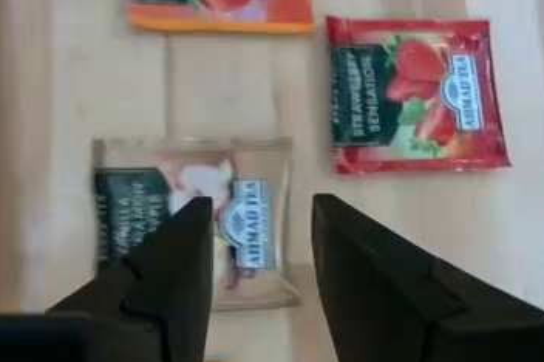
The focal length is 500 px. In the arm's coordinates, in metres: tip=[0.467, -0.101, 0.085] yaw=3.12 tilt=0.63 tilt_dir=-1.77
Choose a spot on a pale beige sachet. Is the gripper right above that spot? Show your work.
Pale beige sachet: at (200, 180)
Going straight down, the gripper lands at: (222, 241)
Error right in the image ≈ -0.009 m
Error up in the image ≈ 0.024 m
Image right, in the arm's axes = (cos(yaw), sin(yaw)) = (cos(3.12), sin(3.12)) = (-1.000, 0.022)
Image up, in the arm's axes = (-sin(yaw), cos(yaw)) = (-0.022, -1.000)
Move = error right × image right + error up × image up = -0.009 × (-1.000, 0.022) + 0.024 × (-0.022, -1.000) = (0.008, -0.024) m
Goal = tip + move = (0.467, -0.101) + (0.008, -0.024) = (0.475, -0.125) m
Distance to move = √(0.008² + (-0.024)²) = 0.025 m
Lined up (within 0.02 m)? 0.025 ≥ 0.02, so no
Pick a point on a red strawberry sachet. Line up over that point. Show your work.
Red strawberry sachet: at (414, 95)
Going straight down, the gripper lands at: (222, 241)
Error right in the image ≈ 0.080 m
Error up in the image ≈ 0.059 m
Image right, in the arm's axes = (cos(yaw), sin(yaw)) = (cos(3.12), sin(3.12)) = (-1.000, 0.022)
Image up, in the arm's axes = (-sin(yaw), cos(yaw)) = (-0.022, -1.000)
Move = error right × image right + error up × image up = 0.080 × (-1.000, 0.022) + 0.059 × (-0.022, -1.000) = (-0.081, -0.057) m
Goal = tip + move = (0.467, -0.101) + (-0.081, -0.057) = (0.386, -0.158) m
Distance to move = √((-0.081)² + (-0.057)²) = 0.099 m
Already lined up (within 0.02 m)? 0.099 ≥ 0.02, so no
